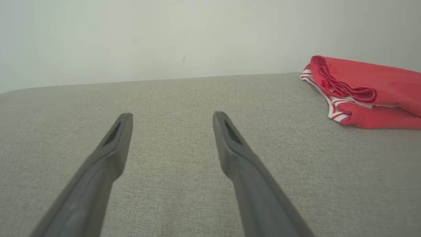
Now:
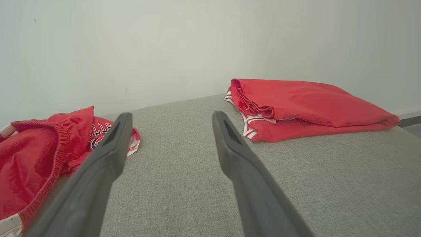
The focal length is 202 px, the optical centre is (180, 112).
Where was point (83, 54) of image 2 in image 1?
[148, 16]
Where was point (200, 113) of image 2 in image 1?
[273, 89]
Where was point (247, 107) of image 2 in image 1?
[332, 88]
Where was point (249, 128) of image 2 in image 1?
[336, 110]
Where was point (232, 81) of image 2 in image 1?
[313, 58]
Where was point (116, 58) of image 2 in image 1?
[181, 23]
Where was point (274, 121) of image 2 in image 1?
[370, 106]
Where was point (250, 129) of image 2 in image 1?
[338, 111]
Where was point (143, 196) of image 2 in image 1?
[218, 159]
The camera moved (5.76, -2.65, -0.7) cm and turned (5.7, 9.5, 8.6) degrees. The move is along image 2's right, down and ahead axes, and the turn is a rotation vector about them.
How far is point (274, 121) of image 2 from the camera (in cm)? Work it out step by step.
In image 1: (370, 106)
Lens distortion: too large to triangulate
Depth ≈ 29.3 cm
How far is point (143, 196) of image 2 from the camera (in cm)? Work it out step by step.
In image 1: (218, 159)
Lens distortion: small
Corrected for the turn = (218, 159) rotated by (-5.7, -9.5, -8.6) degrees = (193, 176)
Parallax in x = 193 - 143 = 50 px
Pixels from centre = 193 - 180 = 13 px
Depth = (focal length × move right - pixels from centre × move ahead) / parallax = (202 × 5.76 - 13 × (-0.7)) / 50 = (1163.52 - (-9.1)) / 50 = 1172.62 / 50 = 23.5 cm
